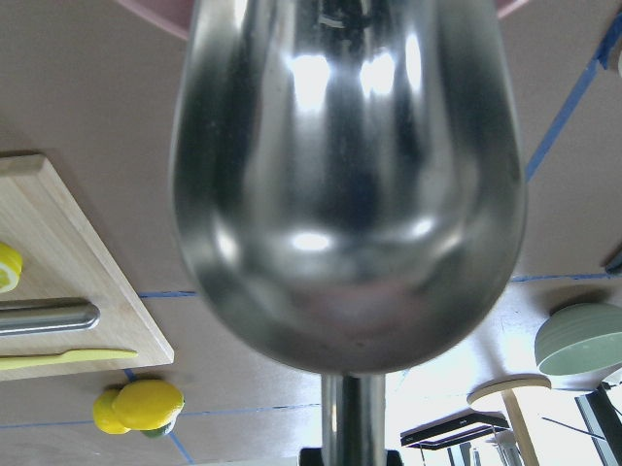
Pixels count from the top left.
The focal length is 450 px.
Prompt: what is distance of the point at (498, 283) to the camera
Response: roughly 122 mm

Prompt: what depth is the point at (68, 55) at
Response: roughly 246 mm

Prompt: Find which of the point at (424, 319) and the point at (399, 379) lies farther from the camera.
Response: the point at (399, 379)

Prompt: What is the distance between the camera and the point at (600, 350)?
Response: roughly 586 mm

